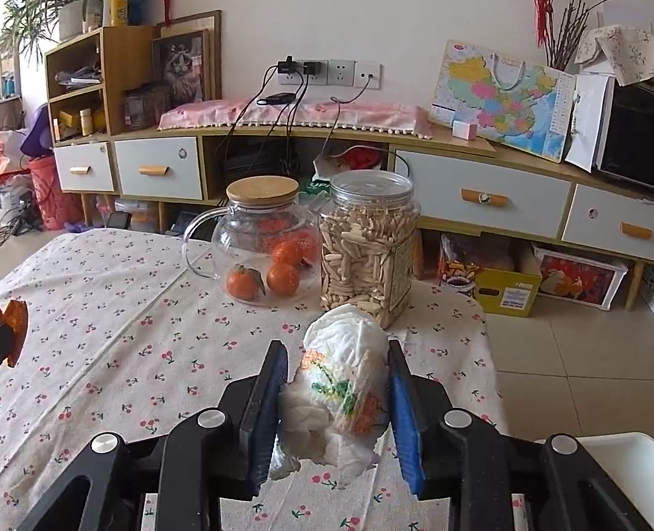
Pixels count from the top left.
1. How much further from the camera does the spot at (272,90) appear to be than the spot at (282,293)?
68.5cm.
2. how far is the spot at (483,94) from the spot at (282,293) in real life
88.1cm.
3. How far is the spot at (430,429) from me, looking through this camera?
7.3cm.
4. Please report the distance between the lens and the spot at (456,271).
88.1cm.
